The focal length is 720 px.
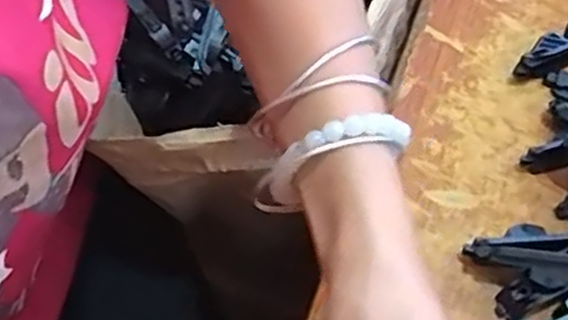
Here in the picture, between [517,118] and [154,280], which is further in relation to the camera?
[154,280]

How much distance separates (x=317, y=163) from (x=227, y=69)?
35.6cm

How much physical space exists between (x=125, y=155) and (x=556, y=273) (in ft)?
0.706

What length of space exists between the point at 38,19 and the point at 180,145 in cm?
13.4

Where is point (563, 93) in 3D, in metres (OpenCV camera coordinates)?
(0.166, -0.040, 0.418)

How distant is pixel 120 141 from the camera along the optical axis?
33.7 cm

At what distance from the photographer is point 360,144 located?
0.828ft

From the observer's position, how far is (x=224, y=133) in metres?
0.334

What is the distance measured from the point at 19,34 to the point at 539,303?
271mm

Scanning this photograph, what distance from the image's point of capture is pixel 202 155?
1.139 feet

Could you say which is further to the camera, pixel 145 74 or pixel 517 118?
pixel 145 74

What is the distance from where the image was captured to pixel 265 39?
0.920ft

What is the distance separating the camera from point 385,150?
0.259 metres

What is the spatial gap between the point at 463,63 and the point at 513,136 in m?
0.053

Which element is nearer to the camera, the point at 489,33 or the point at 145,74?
the point at 489,33

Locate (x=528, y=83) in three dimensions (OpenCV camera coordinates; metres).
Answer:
(0.145, -0.046, 0.419)

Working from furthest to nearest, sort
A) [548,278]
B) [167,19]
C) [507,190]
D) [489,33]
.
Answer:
[167,19] > [489,33] > [507,190] > [548,278]

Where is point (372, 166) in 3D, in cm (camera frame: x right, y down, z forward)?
(3.1, 0.2, 25.1)

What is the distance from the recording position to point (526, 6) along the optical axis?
1.461 ft

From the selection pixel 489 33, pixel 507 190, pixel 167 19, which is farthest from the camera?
pixel 167 19

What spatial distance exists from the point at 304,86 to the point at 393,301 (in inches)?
3.45

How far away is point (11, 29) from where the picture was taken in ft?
0.660

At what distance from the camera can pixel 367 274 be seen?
22.5 cm
